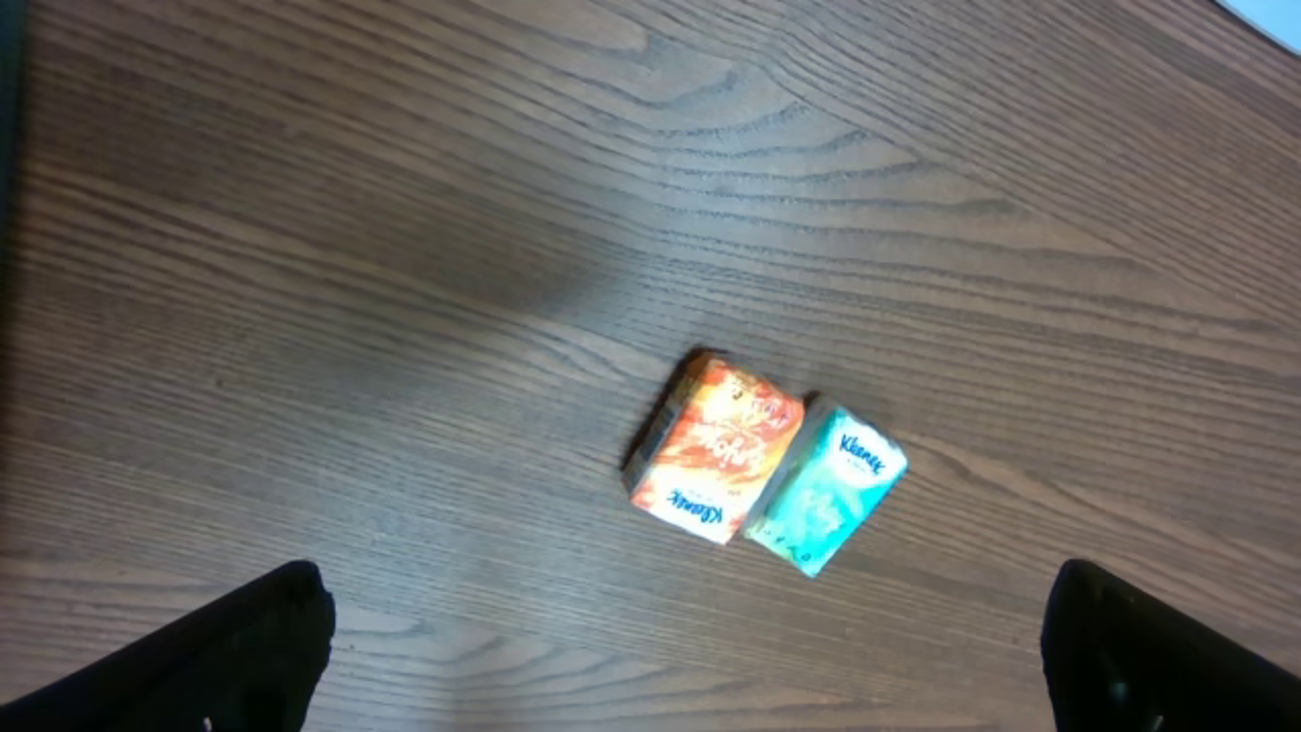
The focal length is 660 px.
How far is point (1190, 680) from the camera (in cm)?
6.5
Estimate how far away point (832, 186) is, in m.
0.287
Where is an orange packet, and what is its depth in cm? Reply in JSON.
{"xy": [724, 425], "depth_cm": 28.4}
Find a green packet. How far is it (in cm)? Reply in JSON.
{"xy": [842, 468], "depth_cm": 29.8}
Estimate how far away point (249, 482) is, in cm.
28.3
